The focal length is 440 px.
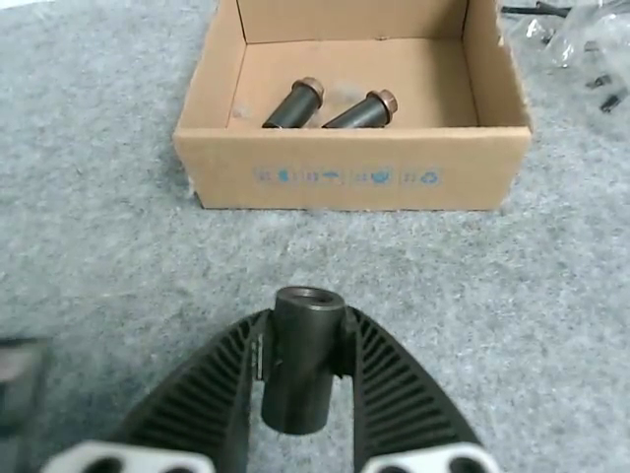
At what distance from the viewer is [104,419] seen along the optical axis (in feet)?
0.566

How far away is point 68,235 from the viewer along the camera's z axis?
8.88 inches

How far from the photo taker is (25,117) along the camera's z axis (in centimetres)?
28.2

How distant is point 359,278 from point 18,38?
0.332 metres

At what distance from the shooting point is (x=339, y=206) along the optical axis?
0.715 feet

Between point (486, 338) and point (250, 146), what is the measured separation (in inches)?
4.98

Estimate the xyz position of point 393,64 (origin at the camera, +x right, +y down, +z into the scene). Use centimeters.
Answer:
(4.3, -11.1, 28.7)

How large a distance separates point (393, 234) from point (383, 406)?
13.2 cm

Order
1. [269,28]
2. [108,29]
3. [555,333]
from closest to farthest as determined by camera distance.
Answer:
1. [555,333]
2. [269,28]
3. [108,29]

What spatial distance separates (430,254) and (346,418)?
82mm

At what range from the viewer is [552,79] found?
272 millimetres

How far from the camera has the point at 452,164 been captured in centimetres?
18.9

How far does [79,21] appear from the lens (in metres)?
0.344

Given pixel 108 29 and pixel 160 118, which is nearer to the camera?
pixel 160 118

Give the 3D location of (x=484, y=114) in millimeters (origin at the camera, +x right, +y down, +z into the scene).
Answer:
(86, -66, 242)

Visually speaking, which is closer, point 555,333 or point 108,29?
point 555,333

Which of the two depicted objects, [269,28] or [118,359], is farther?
[269,28]

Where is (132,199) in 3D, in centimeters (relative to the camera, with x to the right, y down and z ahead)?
(-10.3, -2.0, 23.7)

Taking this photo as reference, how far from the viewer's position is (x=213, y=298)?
19.9cm

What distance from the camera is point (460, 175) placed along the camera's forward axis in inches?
7.65

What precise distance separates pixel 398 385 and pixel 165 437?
0.046 metres

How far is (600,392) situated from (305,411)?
0.395 ft

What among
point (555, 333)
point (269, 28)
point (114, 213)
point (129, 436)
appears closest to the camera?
point (129, 436)
